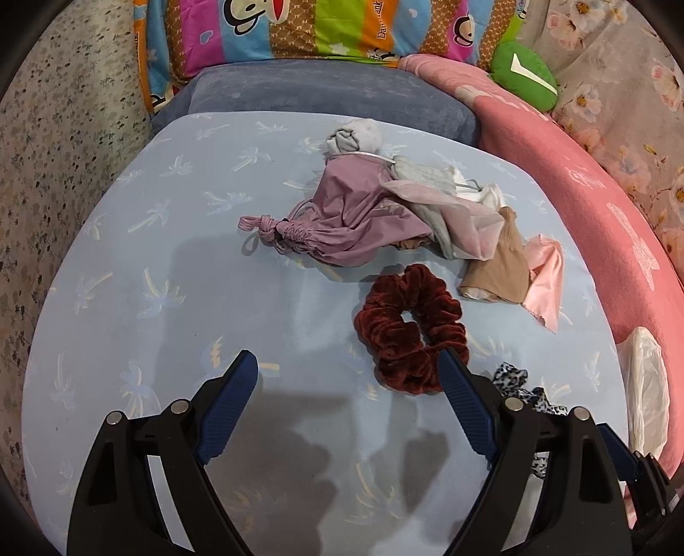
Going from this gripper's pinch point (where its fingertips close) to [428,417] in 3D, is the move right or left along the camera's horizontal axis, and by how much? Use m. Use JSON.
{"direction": "right", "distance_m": 0.052}

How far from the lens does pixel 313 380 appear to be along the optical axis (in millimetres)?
149

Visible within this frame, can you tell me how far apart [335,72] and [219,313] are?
2.302 ft

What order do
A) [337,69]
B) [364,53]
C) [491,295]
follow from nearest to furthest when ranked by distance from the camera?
[491,295] < [337,69] < [364,53]

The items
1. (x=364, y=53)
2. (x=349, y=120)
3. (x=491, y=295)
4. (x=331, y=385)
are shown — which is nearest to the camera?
(x=331, y=385)

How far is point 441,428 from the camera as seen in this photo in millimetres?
142

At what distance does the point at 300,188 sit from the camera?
237 mm

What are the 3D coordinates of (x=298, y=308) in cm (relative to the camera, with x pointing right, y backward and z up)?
(-3.3, -17.3, -1.9)

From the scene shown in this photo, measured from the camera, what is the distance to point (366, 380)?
154mm

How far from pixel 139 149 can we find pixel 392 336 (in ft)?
2.406

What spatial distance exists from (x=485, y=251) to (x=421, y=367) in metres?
0.113

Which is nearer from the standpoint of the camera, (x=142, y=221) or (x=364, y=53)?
(x=142, y=221)

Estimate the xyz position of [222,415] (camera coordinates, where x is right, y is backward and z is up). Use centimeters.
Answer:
(-4.3, -7.4, -4.6)

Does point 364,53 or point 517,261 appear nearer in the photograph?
point 517,261

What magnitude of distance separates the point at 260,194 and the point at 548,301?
0.963 ft

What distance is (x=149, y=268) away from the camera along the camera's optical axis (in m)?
0.168

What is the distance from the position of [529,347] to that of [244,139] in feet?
1.257

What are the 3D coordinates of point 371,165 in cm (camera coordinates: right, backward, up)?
(1.9, -19.6, 9.2)

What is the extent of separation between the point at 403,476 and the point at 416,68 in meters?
1.015

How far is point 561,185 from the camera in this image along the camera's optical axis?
1.260ft

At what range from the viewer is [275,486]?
0.363 feet

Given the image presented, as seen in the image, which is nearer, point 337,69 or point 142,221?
point 142,221

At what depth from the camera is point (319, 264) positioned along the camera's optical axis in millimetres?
194

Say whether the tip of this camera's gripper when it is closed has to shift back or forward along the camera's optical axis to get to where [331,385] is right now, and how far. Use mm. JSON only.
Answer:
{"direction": "forward", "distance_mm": 19}

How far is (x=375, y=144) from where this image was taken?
255 millimetres

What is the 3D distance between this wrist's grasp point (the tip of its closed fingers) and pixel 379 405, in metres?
0.048

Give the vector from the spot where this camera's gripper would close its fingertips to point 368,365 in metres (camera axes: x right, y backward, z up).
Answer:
(0.013, -0.029, -0.019)
